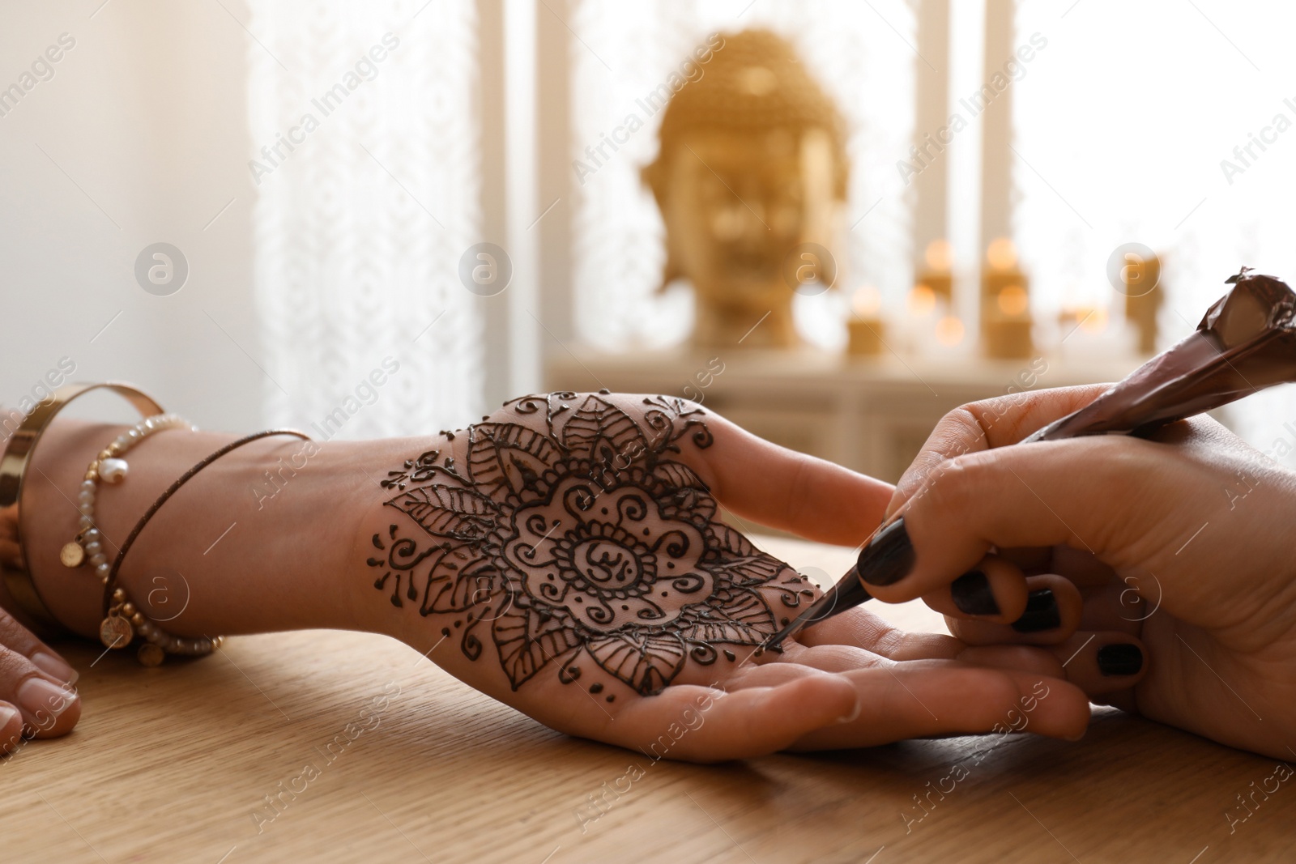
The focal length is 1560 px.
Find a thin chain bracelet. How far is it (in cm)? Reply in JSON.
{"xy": [127, 610], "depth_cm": 37.7}
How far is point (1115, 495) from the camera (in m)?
0.30
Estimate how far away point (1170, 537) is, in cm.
30.5
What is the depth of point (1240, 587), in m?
0.31
